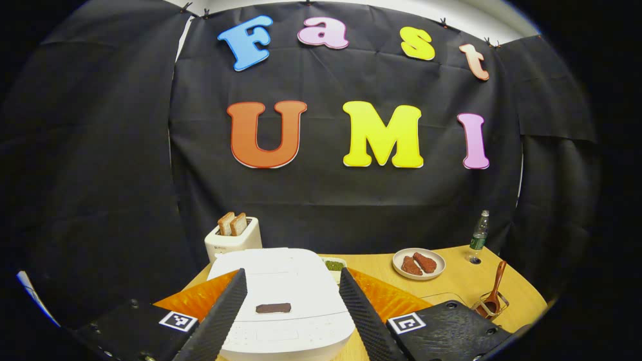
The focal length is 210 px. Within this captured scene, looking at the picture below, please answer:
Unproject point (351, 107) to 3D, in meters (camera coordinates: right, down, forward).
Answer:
(0.118, -0.302, 0.706)

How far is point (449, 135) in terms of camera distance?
0.70m

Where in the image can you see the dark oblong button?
(272,308)

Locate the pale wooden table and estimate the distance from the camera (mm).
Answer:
(449,273), 489 mm

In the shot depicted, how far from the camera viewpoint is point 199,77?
2.088 feet

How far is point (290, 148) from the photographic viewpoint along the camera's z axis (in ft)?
2.31

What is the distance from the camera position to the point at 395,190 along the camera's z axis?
0.74 meters

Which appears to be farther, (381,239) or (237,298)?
(381,239)

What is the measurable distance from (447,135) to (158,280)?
4.353 ft

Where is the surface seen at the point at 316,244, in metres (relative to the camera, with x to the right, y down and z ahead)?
(-0.014, 0.278, 0.749)

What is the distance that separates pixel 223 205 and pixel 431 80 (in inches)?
40.66

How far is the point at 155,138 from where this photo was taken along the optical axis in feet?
1.82

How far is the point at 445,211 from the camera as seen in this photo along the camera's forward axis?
2.482 feet

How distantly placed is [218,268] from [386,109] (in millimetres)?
768

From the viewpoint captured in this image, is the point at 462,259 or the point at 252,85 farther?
the point at 252,85

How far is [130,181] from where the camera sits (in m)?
0.47

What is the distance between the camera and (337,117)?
0.71 metres

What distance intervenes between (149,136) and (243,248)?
0.57 metres
